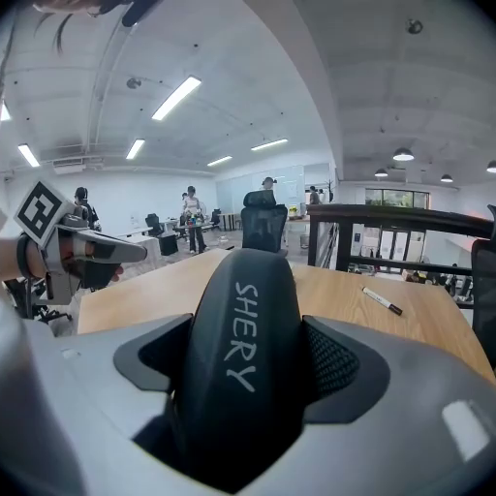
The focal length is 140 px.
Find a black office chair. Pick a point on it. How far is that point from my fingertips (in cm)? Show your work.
Where the fingertips would meet: at (239, 312), depth ≈ 10.7 cm
Black office chair: at (263, 227), depth ≈ 146.3 cm
Ahead = object depth - fingertip depth = 146.3 - 10.7 = 135.6 cm
Right of the fingertips ≈ 16.0 cm
Down from the fingertips ≈ -22.9 cm
Total distance = sqrt(ahead^2 + right^2 + down^2) = sqrt(135.6^2 + 16.0^2 + (-22.9)^2) = 138.4 cm
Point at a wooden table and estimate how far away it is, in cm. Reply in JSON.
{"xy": [157, 292], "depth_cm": 47.2}
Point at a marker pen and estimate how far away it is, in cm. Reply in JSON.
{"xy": [380, 301], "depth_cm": 31.5}
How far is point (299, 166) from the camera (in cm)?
435.5
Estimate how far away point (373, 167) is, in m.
4.036
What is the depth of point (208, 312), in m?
0.084
